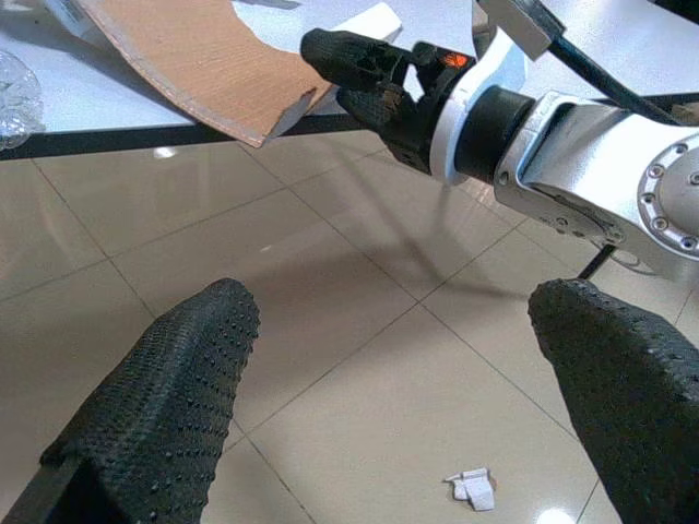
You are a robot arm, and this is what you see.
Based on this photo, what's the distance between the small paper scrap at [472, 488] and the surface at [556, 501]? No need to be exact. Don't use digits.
Sixteen centimetres.
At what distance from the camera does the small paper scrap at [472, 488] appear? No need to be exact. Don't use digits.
Seventy-nine centimetres.
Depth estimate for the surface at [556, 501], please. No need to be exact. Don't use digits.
Eighty-one centimetres.
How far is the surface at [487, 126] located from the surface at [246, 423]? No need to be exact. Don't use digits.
Seventy-four centimetres.
